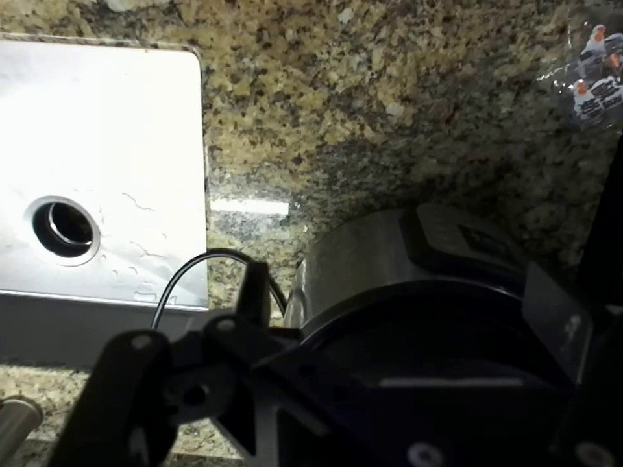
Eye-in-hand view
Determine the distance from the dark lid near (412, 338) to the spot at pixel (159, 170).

Around 47.6 cm, point to point.

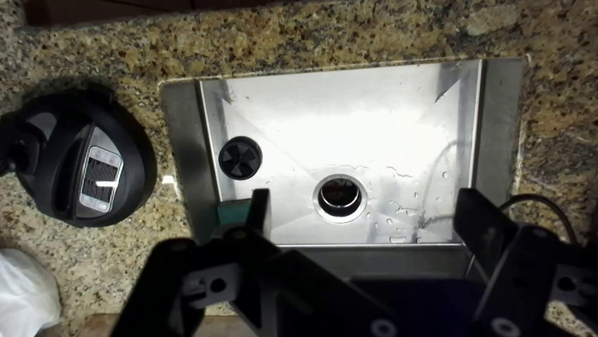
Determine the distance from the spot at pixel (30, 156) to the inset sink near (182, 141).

Around 21.7 cm, point to point.

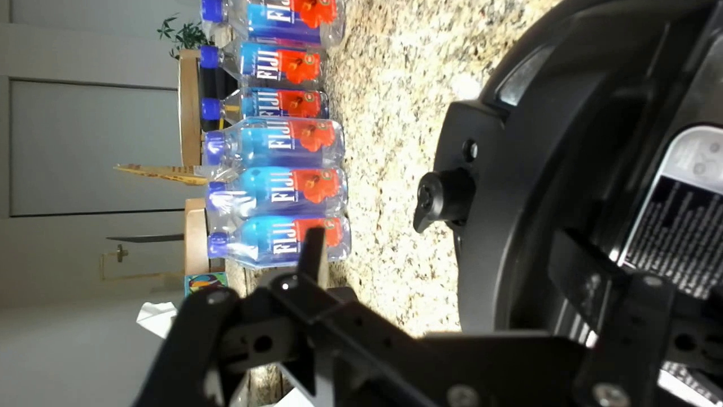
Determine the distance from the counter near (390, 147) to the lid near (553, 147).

Around 29.8 cm, point to point.

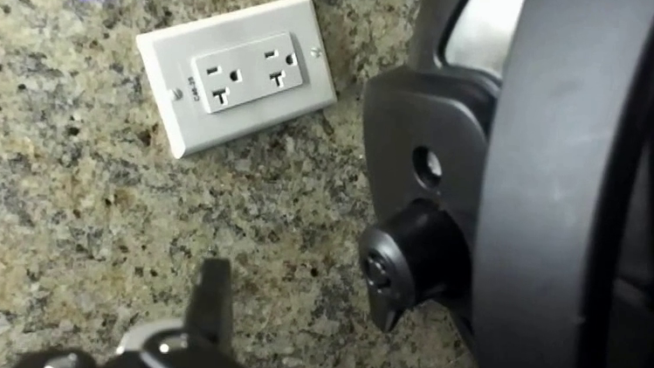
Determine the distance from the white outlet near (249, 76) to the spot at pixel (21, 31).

Around 12.8 cm, point to point.

